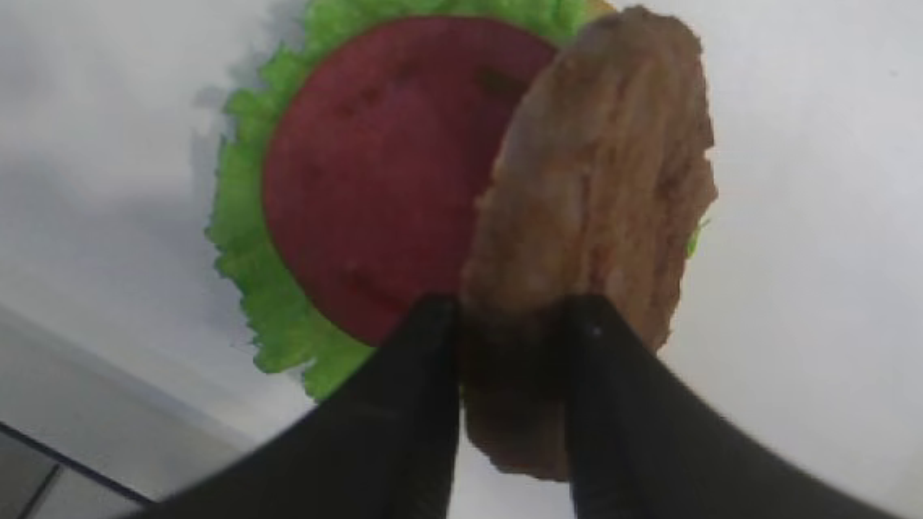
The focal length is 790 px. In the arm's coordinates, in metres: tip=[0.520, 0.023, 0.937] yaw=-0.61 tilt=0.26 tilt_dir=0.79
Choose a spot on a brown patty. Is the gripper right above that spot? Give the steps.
Brown patty: pixel (597, 200)
Going straight down, the gripper lands at: (514, 355)
Error right in the image ≈ 0.013 m
Error up in the image ≈ 0.025 m
Image right, in the arm's axes = (cos(yaw), sin(yaw)) = (cos(-0.61), sin(-0.61)) = (0.820, -0.573)
Image up, in the arm's axes = (-sin(yaw), cos(yaw)) = (0.573, 0.820)
Move = error right * image right + error up * image up = 0.013 * (0.820, -0.573) + 0.025 * (0.573, 0.820) = (0.025, 0.013) m
Target = tip + move = (0.520, 0.023) + (0.025, 0.013) = (0.545, 0.036) m
Length of the move = sqrt(0.025^2 + 0.013^2) = 0.028 m
Lined up (within 0.02 m)? 0.028 >= 0.02, so no
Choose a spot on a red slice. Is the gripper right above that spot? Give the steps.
Red slice: pixel (388, 137)
Going straight down, the gripper lands at: (514, 355)
Error right in the image ≈ -0.026 m
Error up in the image ≈ 0.030 m
Image right, in the arm's axes = (cos(yaw), sin(yaw)) = (cos(-0.61), sin(-0.61)) = (0.820, -0.573)
Image up, in the arm's axes = (-sin(yaw), cos(yaw)) = (0.573, 0.820)
Move = error right * image right + error up * image up = -0.026 * (0.820, -0.573) + 0.030 * (0.573, 0.820) = (-0.004, 0.039) m
Target = tip + move = (0.520, 0.023) + (-0.004, 0.039) = (0.516, 0.062) m
Length of the move = sqrt((-0.004)^2 + 0.039^2) = 0.039 m
Lined up (within 0.02 m)? 0.039 >= 0.02, so no
